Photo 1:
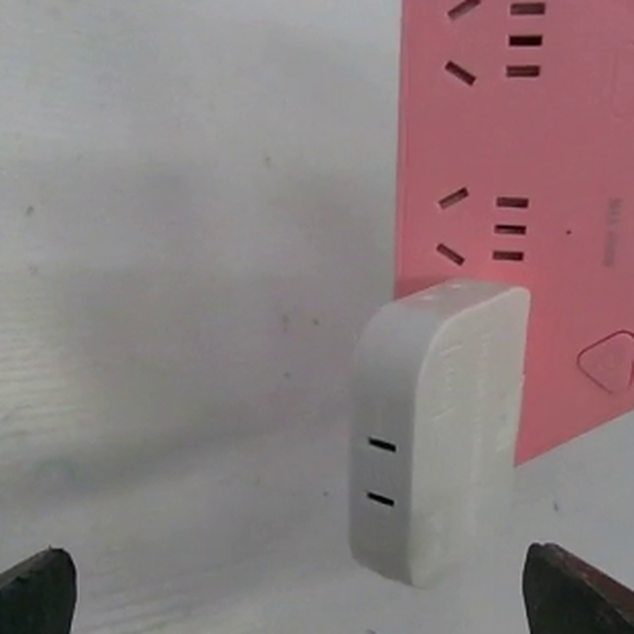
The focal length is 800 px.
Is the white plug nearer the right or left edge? right
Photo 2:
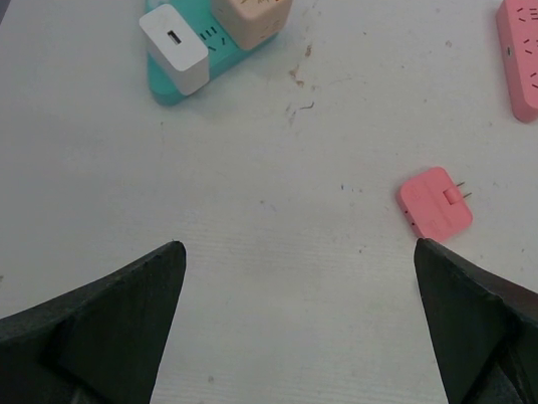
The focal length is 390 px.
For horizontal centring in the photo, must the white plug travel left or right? right
